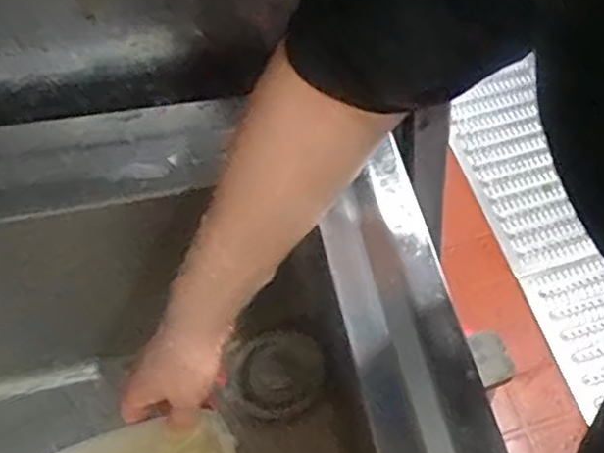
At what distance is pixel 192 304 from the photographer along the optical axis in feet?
1.52

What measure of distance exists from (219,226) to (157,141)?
0.11 m

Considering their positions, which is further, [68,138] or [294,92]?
[68,138]

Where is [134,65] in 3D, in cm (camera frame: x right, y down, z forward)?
(-11.4, -11.4, 53.6)

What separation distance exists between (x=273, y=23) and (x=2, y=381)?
372 mm

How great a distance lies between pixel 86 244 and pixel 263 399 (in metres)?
0.20

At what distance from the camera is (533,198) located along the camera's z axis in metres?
1.36

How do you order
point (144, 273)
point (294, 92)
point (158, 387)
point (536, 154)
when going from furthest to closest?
point (536, 154), point (144, 273), point (158, 387), point (294, 92)

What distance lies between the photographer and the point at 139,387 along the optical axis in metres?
0.50

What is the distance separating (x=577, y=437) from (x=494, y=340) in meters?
0.35

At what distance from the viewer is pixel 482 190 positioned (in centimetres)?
139.6

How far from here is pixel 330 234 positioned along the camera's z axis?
0.46 metres

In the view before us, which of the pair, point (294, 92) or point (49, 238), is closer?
point (294, 92)

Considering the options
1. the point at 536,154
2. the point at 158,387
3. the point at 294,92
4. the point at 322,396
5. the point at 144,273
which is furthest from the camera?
the point at 536,154

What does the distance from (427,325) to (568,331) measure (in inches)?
35.81

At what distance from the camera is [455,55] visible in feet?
1.12

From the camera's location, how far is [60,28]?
19.80 inches

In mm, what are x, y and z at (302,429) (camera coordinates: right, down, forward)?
(2, 180, 611)

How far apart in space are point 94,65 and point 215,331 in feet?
0.68

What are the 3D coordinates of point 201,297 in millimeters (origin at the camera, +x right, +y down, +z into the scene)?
(-62, 46, 462)

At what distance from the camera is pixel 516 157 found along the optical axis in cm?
140.8

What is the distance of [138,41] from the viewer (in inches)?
20.61

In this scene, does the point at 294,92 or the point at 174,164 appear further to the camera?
the point at 174,164
